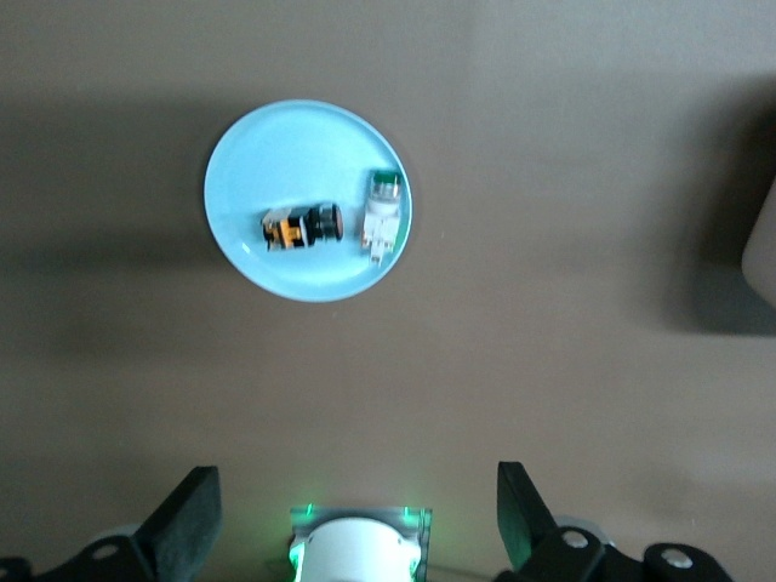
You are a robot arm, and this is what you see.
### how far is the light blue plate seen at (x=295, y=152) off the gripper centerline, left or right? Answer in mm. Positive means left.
75

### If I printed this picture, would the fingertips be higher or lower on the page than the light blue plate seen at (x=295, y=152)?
lower

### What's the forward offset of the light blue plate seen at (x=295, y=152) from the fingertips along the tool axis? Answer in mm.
260

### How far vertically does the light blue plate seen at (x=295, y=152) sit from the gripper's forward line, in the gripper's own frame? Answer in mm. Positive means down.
-166

